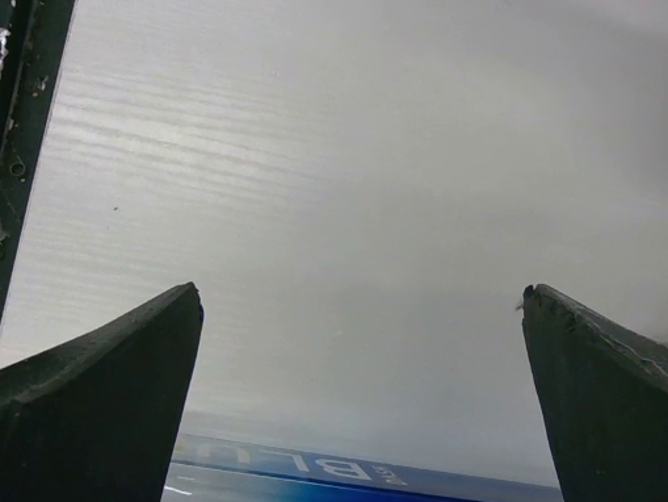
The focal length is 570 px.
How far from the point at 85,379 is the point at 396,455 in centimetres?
20.9

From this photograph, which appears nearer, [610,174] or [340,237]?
[340,237]

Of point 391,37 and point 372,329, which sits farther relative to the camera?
point 391,37

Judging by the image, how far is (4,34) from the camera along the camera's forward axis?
0.26 metres

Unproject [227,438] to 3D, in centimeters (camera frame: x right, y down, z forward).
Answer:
(-4.7, 8.4, 26.0)

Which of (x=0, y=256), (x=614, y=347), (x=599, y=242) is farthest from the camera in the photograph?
(x=599, y=242)

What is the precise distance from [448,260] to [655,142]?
15.3 centimetres

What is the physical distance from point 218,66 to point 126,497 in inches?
8.68

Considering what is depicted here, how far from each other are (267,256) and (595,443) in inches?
7.50

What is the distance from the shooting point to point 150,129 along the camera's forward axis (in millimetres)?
270

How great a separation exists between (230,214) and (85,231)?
64mm

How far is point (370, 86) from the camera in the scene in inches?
11.54

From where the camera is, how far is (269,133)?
28.0 cm

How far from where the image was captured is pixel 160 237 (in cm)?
26.5

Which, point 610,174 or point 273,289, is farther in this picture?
point 610,174

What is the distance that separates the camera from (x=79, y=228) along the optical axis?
25.9 centimetres

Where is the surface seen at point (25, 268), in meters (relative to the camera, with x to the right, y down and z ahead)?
(-0.133, 0.007, 0.253)

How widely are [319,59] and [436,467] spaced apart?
0.21m

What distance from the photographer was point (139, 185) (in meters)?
0.27

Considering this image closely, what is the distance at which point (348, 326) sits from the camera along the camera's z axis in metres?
0.28

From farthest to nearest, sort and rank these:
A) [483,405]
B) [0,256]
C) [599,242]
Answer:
[599,242] > [483,405] > [0,256]

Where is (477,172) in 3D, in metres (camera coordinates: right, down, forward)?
(0.077, -0.042, 0.298)

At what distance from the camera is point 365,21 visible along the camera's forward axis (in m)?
0.30
